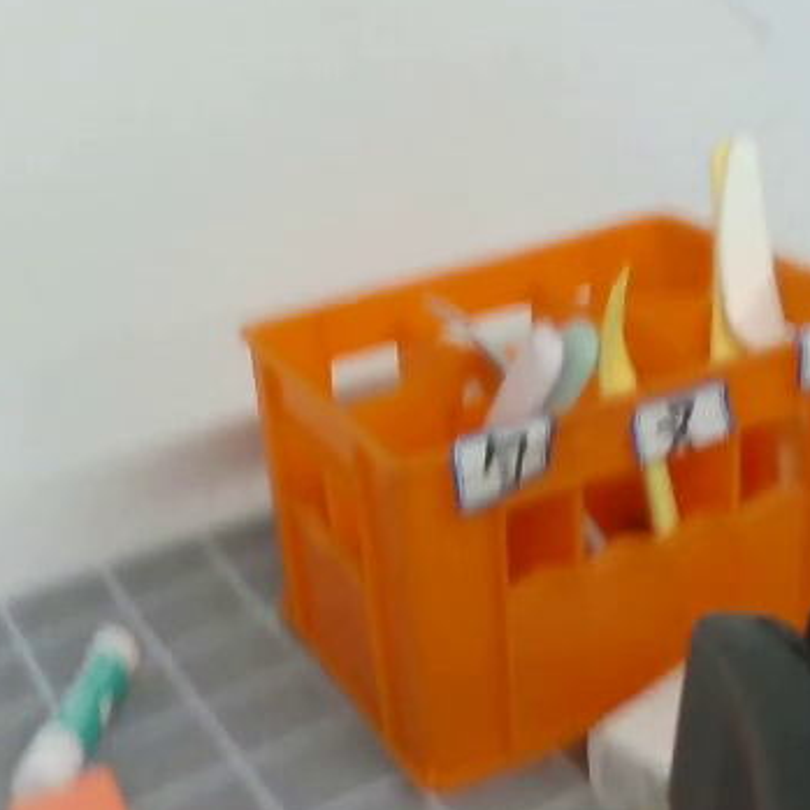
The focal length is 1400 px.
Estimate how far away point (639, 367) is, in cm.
54.6
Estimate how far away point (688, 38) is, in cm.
70.2
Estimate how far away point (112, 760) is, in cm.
54.6
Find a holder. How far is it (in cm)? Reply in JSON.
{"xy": [595, 576], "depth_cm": 48.7}
